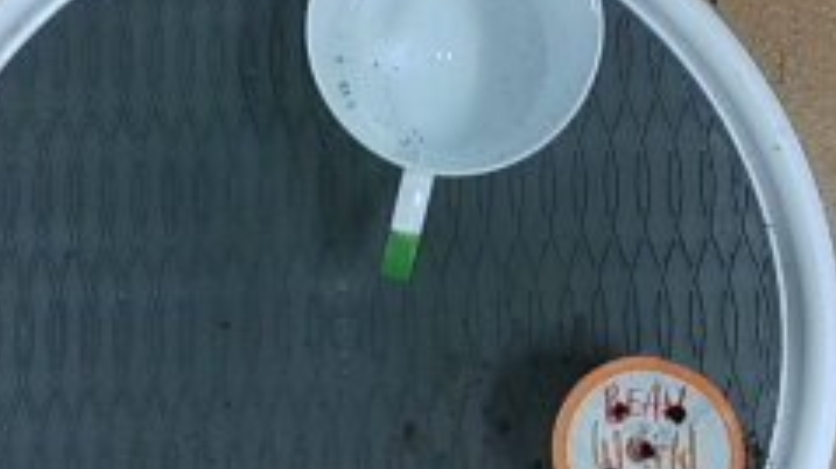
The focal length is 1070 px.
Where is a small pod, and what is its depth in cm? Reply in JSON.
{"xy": [652, 439], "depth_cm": 29.2}
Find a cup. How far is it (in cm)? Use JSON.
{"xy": [456, 36], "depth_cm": 32.9}
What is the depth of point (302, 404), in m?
0.334
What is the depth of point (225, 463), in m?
0.332
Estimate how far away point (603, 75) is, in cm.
34.1
